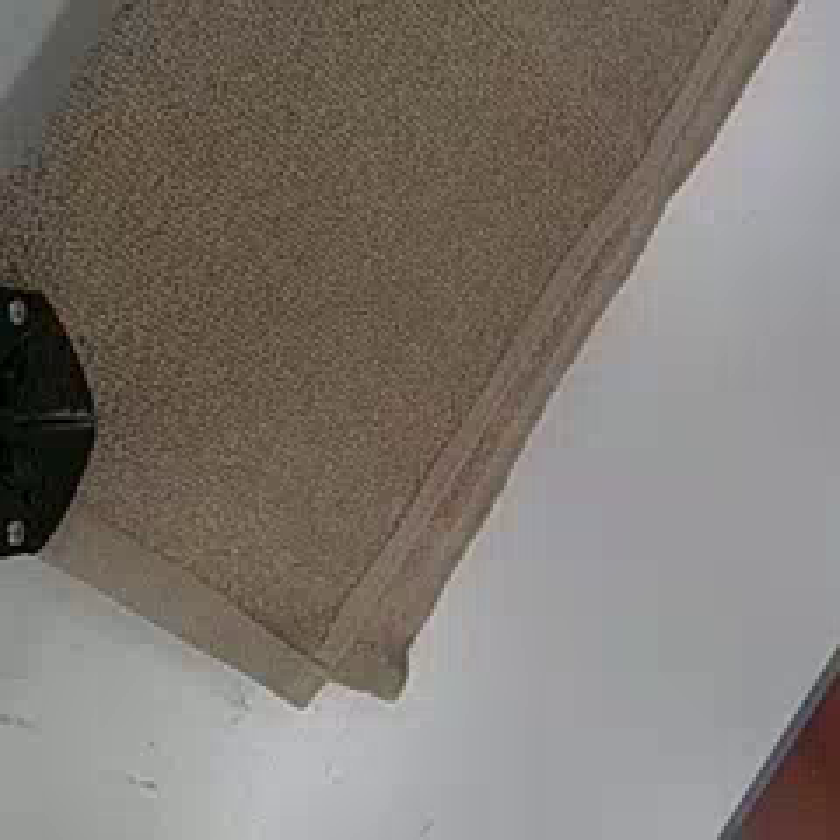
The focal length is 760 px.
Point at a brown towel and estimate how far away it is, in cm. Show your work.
Position in the image: (327, 208)
Opposite edges: (74, 83), (566, 366)
Size in pixels = √((566 − 74)² + (366 − 83)²) = 568 px
Physical size ≈ 17.2 cm
Distance from the camera = focal length × physical size / size in pixels = 760 × 17.2 / 568 = 23.0 cm
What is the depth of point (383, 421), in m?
0.238
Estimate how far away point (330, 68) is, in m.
0.210
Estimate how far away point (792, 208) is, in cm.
28.8
